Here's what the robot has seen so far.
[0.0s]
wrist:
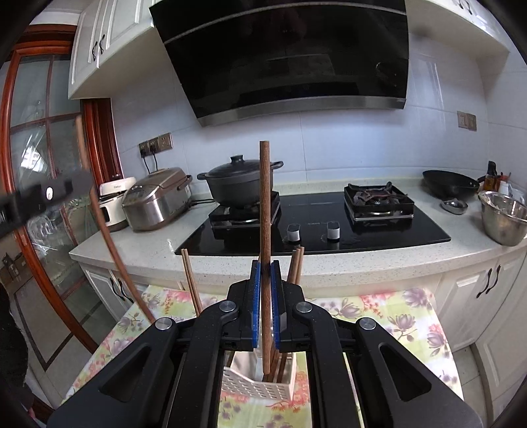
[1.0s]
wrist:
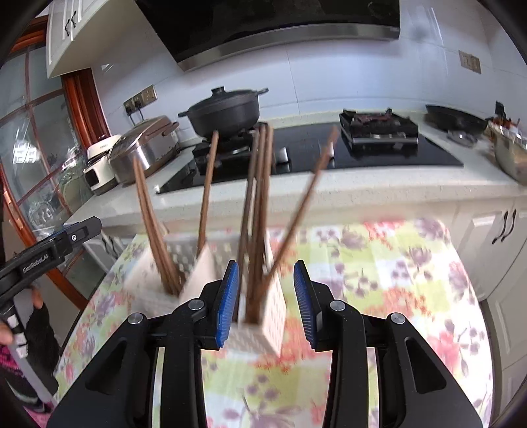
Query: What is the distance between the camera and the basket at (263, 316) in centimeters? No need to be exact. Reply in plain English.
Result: The distance between the lens and the basket at (263, 316) is 16 cm.
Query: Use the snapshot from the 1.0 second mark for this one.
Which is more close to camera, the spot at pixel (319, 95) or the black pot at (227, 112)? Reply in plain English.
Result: Between the spot at pixel (319, 95) and the black pot at (227, 112), the lens is nearest to the black pot at (227, 112).
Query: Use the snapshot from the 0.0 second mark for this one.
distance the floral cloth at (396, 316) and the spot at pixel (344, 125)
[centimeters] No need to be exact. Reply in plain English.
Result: The spot at pixel (344, 125) lies at a distance from the floral cloth at (396, 316) of about 77 cm.
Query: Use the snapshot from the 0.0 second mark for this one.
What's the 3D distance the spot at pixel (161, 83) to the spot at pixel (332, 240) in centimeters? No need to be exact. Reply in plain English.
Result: In the real scene, the spot at pixel (161, 83) and the spot at pixel (332, 240) are separated by 114 cm, point to point.
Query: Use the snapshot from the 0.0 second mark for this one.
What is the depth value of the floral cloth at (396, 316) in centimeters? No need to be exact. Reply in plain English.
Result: Measured from the camera, the floral cloth at (396, 316) is 34 cm away.
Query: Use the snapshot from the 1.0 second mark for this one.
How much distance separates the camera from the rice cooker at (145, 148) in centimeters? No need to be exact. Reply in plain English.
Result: The estimated depth of the rice cooker at (145, 148) from the camera is 65 cm.
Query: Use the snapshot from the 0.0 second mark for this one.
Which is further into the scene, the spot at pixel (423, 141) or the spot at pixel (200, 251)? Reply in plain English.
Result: As for the spot at pixel (423, 141) and the spot at pixel (200, 251), the farther away is the spot at pixel (423, 141).
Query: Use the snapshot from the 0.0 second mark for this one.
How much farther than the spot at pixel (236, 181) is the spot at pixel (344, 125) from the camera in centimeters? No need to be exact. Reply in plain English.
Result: The front-to-back separation from the spot at pixel (236, 181) back to the spot at pixel (344, 125) is 20 cm.
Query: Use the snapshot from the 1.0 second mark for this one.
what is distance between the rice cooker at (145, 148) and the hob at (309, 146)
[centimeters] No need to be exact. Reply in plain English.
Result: As the crow flies, the rice cooker at (145, 148) to the hob at (309, 146) is 60 cm.
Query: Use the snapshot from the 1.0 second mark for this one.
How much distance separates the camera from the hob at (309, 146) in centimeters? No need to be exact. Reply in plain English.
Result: The camera is separated from the hob at (309, 146) by 51 cm.
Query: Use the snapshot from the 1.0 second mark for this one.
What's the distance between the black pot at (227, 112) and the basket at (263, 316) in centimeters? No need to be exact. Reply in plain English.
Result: A string stretched from the black pot at (227, 112) to the basket at (263, 316) would measure 51 cm.
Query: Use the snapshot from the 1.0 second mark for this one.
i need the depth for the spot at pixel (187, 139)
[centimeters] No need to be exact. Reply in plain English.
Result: The depth of the spot at pixel (187, 139) is 94 cm.
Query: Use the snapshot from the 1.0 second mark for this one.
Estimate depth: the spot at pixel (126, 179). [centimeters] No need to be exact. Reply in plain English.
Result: The spot at pixel (126, 179) lies at roughly 68 cm from the camera.
